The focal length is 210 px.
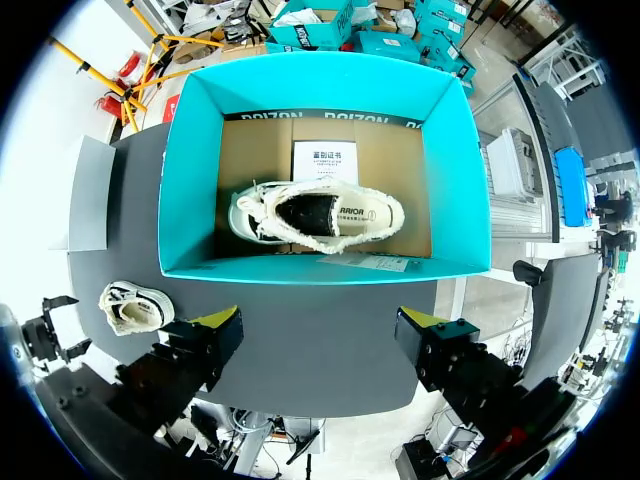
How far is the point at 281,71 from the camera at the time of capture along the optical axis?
22.6 centimetres

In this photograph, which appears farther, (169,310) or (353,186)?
(169,310)

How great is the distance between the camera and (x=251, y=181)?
345 millimetres

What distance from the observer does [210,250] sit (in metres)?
0.321

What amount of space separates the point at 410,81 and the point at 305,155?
0.220 meters

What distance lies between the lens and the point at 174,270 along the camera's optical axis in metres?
0.207

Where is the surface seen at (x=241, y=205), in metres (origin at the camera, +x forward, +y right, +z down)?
(0.270, -0.108, -0.044)

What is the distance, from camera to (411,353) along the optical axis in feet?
0.284

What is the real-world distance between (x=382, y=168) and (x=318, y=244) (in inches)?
7.89

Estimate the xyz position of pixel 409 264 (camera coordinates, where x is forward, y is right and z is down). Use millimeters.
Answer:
(259, 116, 35)

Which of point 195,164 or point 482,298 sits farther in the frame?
point 482,298

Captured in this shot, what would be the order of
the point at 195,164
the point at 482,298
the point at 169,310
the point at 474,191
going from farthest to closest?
the point at 482,298
the point at 169,310
the point at 195,164
the point at 474,191

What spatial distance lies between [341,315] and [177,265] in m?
0.273

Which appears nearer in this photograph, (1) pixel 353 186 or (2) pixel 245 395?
(1) pixel 353 186

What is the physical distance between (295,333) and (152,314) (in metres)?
0.314

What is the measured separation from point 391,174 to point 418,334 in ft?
1.048

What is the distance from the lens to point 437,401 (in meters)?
1.082

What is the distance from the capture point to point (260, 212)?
0.269m

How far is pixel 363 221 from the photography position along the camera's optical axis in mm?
320

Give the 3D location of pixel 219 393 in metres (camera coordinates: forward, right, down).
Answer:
(0.350, -0.237, 0.363)

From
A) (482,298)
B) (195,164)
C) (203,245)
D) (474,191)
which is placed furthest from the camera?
(482,298)

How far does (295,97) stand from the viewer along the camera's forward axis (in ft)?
0.942

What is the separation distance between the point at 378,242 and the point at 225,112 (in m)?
0.365
